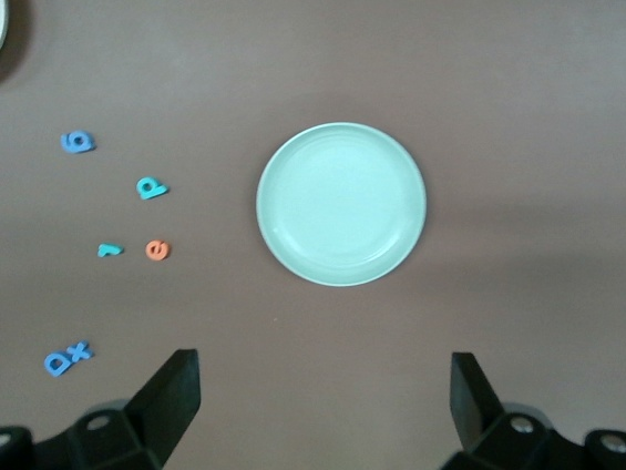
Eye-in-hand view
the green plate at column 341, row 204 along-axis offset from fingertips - 37 cm
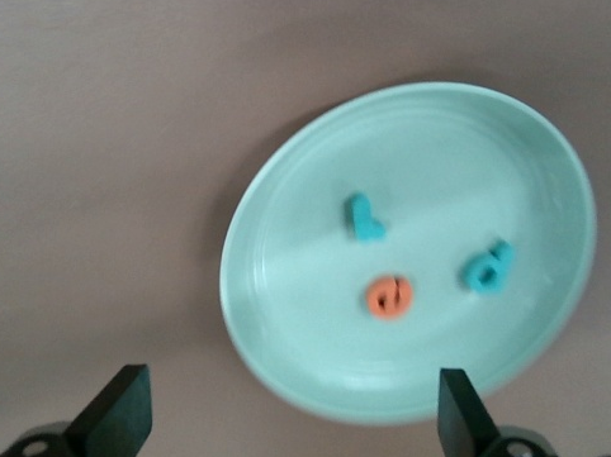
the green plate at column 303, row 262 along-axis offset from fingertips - 10 cm
